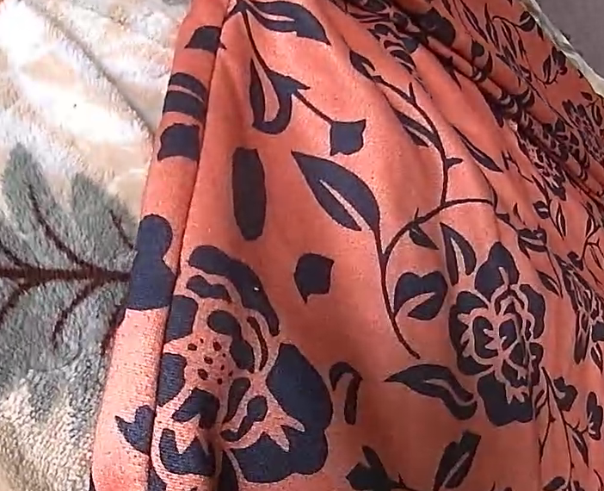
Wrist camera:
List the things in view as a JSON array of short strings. ["orange fabric with dark floral print", "cream fuzzy blanket with leaf print"]
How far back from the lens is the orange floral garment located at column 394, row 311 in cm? 15.4 centimetres
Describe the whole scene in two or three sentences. An orange fabric with a dark navy floral and vine print fills most of the view, with folds running along it. To the left lies a cream, fuzzy blanket with a grey-green leaf design and brown stems.
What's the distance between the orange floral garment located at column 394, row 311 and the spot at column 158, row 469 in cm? 8.4 centimetres
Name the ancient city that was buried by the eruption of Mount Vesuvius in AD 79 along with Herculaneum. Pompeii was buried along with Herculaneum in that eruption.
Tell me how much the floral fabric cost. I can't tell what the fabric cost from a photo.
